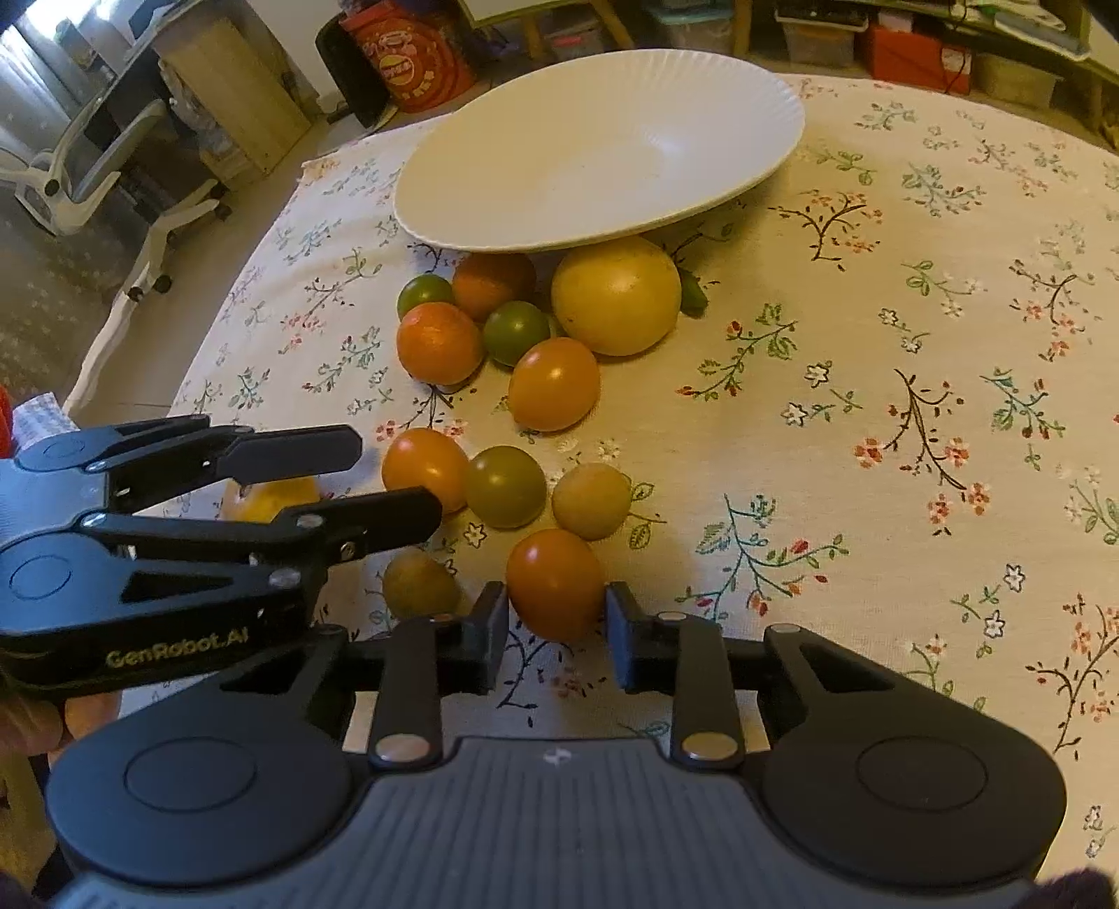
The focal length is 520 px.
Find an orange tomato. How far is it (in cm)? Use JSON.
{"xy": [557, 584], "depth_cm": 13.7}
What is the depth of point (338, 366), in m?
0.26
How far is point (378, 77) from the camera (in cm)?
100.4
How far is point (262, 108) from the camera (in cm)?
118.2
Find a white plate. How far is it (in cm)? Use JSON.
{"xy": [594, 140], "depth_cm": 25.7}
